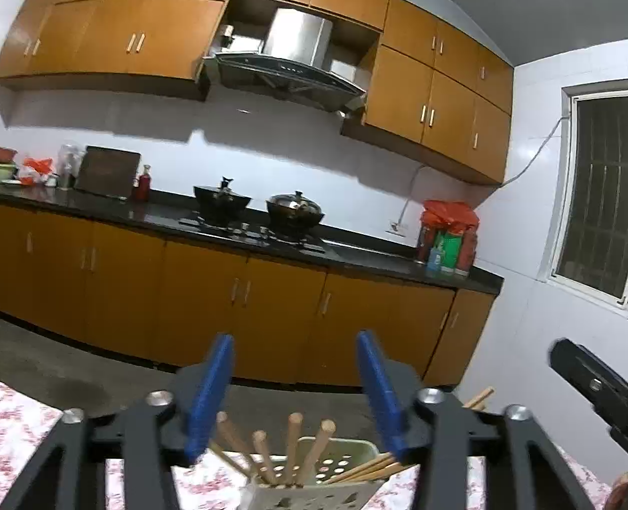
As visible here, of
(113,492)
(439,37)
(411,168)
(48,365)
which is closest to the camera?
(113,492)

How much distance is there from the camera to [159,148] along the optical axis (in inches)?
65.04

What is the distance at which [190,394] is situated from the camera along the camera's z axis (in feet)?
0.262

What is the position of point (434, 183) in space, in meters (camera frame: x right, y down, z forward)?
(0.889, -0.526, 2.117)

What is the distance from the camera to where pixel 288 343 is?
1490 millimetres

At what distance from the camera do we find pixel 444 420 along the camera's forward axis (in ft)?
0.224

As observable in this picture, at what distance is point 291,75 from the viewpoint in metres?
1.355

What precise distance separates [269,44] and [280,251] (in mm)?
1146

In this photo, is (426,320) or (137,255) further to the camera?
(426,320)

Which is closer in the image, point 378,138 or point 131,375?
point 131,375

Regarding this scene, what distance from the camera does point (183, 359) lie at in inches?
54.66

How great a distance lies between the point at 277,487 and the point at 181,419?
0.679 ft

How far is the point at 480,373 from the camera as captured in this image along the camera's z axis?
1720mm

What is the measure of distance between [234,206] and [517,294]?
1716 mm

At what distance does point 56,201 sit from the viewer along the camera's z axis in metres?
1.128

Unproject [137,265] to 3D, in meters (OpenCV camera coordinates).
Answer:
(-0.796, 0.043, 1.239)

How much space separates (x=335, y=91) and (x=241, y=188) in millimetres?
804
